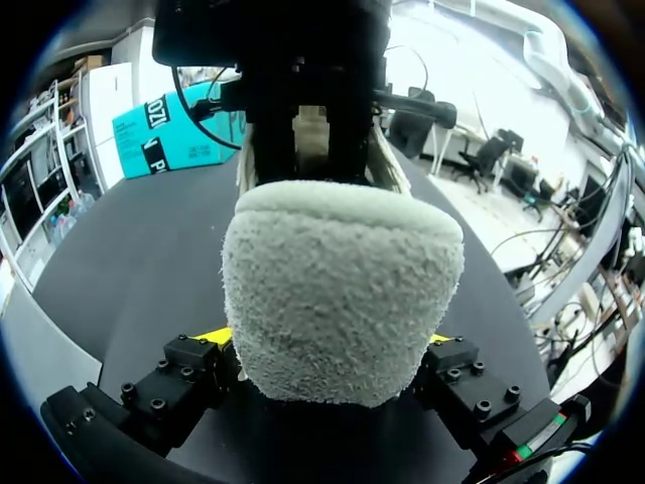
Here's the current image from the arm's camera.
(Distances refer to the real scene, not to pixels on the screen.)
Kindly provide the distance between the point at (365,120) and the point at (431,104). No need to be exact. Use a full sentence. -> The Euclidean distance from the point at (365,120) to the point at (431,104) measures 4 centimetres.
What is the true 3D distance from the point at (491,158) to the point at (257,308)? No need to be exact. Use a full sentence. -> distance from the point at (491,158) to the point at (257,308) is roughly 323 centimetres
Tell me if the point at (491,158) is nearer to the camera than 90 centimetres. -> no
